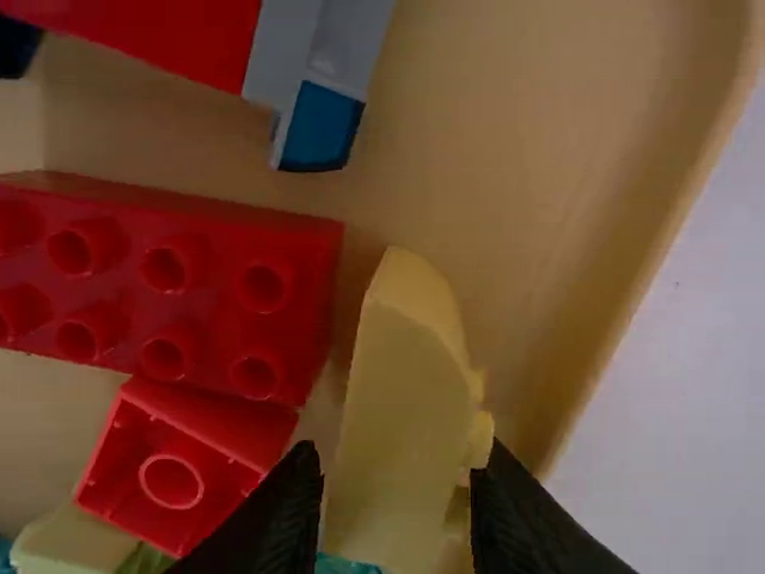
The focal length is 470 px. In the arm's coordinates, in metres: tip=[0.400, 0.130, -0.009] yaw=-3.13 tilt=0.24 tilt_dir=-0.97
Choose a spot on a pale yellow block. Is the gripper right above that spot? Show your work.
Pale yellow block: at (407, 407)
Going straight down, the gripper lands at: (395, 461)
Offset right in the picture ≈ 0.004 m
Offset up in the picture ≈ 0.021 m
Picture right, in the arm's axes = (cos(yaw), sin(yaw)) = (cos(-3.13), sin(-3.13)) = (-1.000, -0.012)
Picture up, in the arm's axes = (-sin(yaw), cos(yaw)) = (0.012, -1.000)
Move = offset right · picture right + offset up · picture up = 0.004 · (-1.000, -0.012) + 0.021 · (0.012, -1.000) = (-0.004, -0.021) m
New position = tip + move = (0.400, 0.130) + (-0.004, -0.021) = (0.396, 0.109) m
Length of the move = √((-0.004)² + (-0.021)²) = 0.021 m
Lined up (within 0.02 m)? 0.021 ≥ 0.02, so no
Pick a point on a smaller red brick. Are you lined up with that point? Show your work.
Smaller red brick: at (181, 471)
Going straight down, the gripper lands at: (395, 461)
Offset right in the picture ≈ -0.041 m
Offset up in the picture ≈ -0.001 m
Picture right, in the arm's axes = (cos(yaw), sin(yaw)) = (cos(-3.13), sin(-3.13)) = (-1.000, -0.012)
Picture up, in the arm's axes = (-sin(yaw), cos(yaw)) = (0.012, -1.000)
Move = offset right · picture right + offset up · picture up = -0.041 · (-1.000, -0.012) + (-0.001) · (0.012, -1.000) = (0.041, 0.001) m
New position = tip + move = (0.400, 0.130) + (0.041, 0.001) = (0.441, 0.131) m
Length of the move = √(0.041² + 0.001²) = 0.041 m
Lined up (within 0.02 m)? 0.041 ≥ 0.02, so no
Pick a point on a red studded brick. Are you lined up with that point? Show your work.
Red studded brick: at (169, 287)
Going straight down, the gripper lands at: (395, 461)
Offset right in the picture ≈ -0.037 m
Offset up in the picture ≈ 0.038 m
Picture right, in the arm's axes = (cos(yaw), sin(yaw)) = (cos(-3.13), sin(-3.13)) = (-1.000, -0.012)
Picture up, in the arm's axes = (-sin(yaw), cos(yaw)) = (0.012, -1.000)
Move = offset right · picture right + offset up · picture up = -0.037 · (-1.000, -0.012) + 0.038 · (0.012, -1.000) = (0.037, -0.038) m
New position = tip + move = (0.400, 0.130) + (0.037, -0.038) = (0.437, 0.092) m
Length of the move = √(0.037² + (-0.038)²) = 0.053 m
Lined up (within 0.02 m)? 0.053 ≥ 0.02, so no
